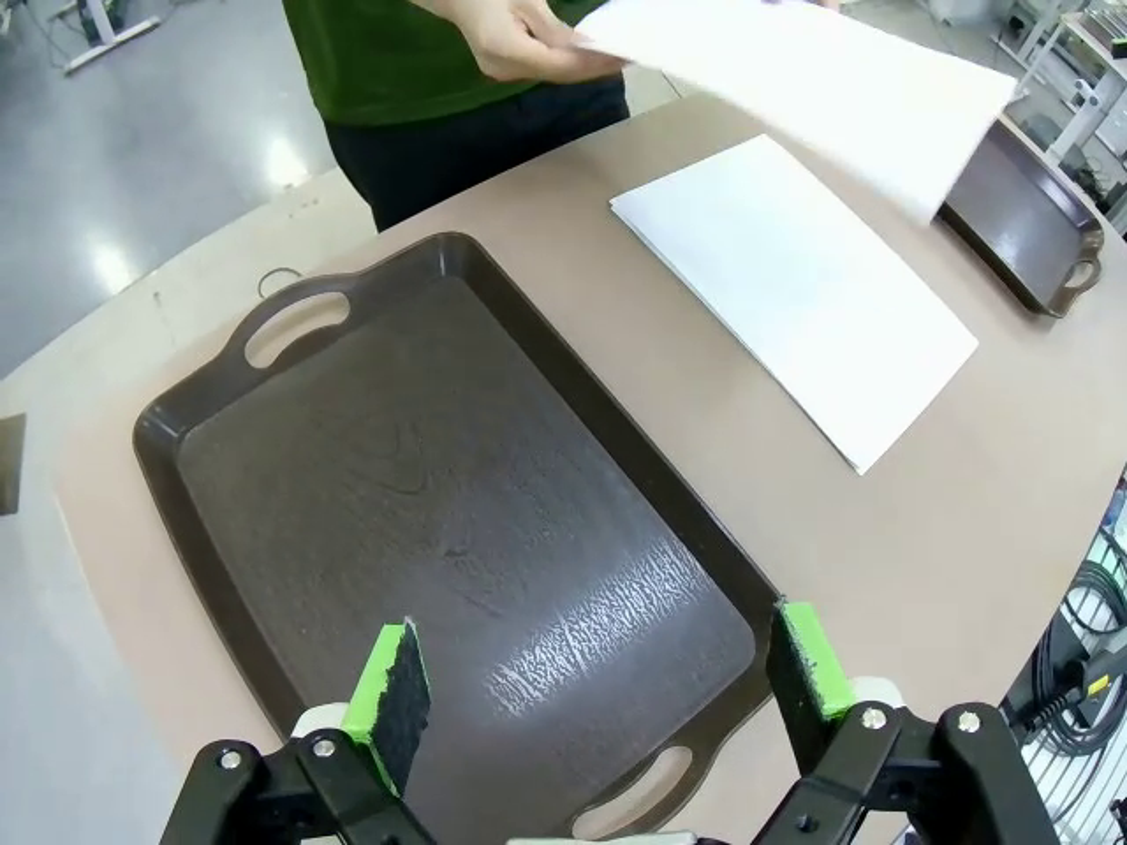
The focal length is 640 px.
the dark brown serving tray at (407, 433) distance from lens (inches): 16
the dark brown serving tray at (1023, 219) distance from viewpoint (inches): 23
